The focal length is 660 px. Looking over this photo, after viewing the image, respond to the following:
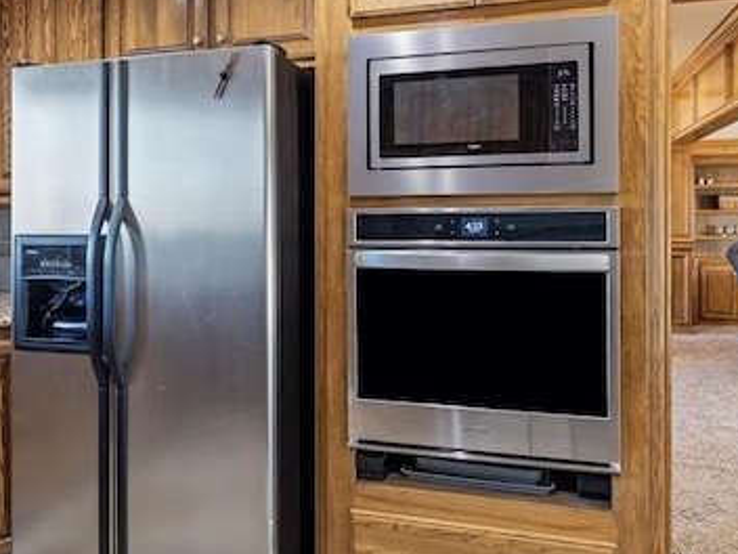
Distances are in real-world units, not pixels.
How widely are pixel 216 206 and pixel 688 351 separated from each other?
5875mm

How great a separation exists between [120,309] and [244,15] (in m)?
1.19

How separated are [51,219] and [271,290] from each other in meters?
0.78

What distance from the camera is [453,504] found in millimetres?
1936

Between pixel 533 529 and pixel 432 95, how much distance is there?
4.08 feet

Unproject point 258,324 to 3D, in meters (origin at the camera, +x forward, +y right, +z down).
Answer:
(1.89, -0.32, 0.13)

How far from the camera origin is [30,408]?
214cm

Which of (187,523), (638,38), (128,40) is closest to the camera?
(638,38)

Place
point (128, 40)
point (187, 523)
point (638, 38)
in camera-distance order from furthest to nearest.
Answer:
1. point (128, 40)
2. point (187, 523)
3. point (638, 38)

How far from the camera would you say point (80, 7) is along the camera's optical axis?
2579 millimetres

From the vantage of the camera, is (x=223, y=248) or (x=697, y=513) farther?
(x=697, y=513)

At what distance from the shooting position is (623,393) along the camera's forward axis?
178cm

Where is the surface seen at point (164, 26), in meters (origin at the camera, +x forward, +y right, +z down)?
(2.49, -0.80, -0.99)

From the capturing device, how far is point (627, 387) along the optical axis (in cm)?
178

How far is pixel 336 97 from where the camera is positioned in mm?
1936

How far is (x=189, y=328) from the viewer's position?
1955 mm

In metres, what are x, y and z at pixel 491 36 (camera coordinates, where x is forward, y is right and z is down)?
(1.78, 0.34, -0.67)

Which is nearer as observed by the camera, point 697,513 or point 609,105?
point 609,105

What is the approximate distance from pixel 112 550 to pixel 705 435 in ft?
11.0

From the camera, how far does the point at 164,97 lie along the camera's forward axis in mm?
1913

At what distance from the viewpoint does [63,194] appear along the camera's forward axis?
2.05 meters

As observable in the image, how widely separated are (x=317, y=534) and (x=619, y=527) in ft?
2.87
